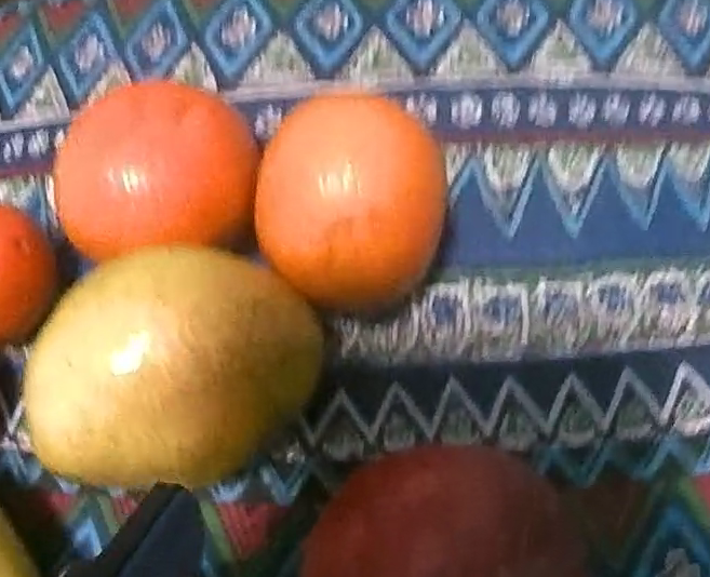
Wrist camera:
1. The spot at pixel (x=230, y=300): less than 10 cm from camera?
no
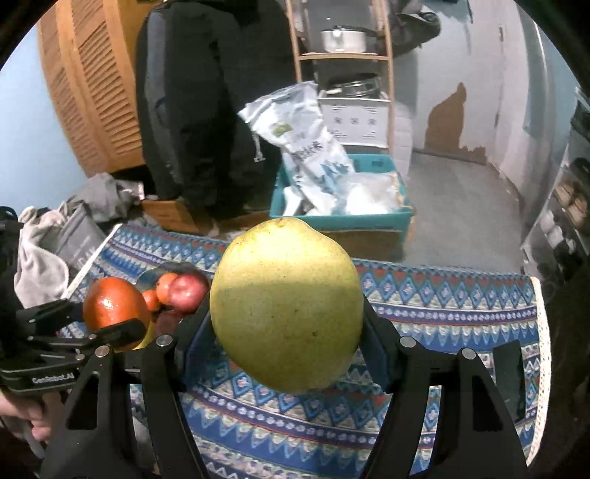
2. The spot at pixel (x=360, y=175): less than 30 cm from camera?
no
